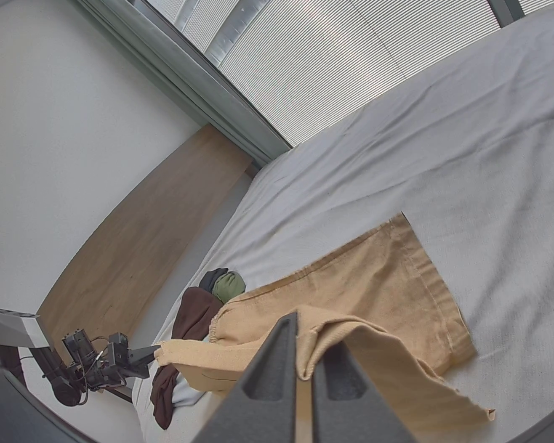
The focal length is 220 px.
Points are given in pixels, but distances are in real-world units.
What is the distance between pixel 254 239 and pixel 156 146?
0.900 meters

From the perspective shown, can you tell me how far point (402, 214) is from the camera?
31.9 centimetres

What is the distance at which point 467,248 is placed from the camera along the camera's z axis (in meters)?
0.211

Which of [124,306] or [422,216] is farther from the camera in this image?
[124,306]

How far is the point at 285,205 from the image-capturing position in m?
0.734

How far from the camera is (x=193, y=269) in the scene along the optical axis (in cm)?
106.2

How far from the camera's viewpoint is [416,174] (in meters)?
0.359

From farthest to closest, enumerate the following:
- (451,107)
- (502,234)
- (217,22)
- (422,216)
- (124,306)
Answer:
(217,22), (124,306), (451,107), (422,216), (502,234)

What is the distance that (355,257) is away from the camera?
34.7 cm

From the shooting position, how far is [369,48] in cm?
76.6

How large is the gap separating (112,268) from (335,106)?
1.344 meters

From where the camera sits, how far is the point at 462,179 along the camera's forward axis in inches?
10.52

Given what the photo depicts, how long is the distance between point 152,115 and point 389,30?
1377 millimetres

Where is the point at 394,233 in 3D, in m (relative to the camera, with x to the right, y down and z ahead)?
(0.181, 0.022, 0.311)

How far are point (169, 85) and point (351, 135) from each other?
118.4 centimetres

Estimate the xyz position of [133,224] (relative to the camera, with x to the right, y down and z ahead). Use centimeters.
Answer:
(-67.7, 2.2, 94.0)

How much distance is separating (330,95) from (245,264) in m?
0.948

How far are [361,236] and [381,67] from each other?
940mm

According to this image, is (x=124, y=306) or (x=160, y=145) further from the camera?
(x=160, y=145)

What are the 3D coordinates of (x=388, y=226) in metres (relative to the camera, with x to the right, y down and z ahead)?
(0.179, 0.010, 0.326)

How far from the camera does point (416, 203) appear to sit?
0.320 metres

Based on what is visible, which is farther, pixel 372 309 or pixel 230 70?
pixel 230 70

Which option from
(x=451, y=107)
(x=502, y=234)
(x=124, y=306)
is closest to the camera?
(x=502, y=234)
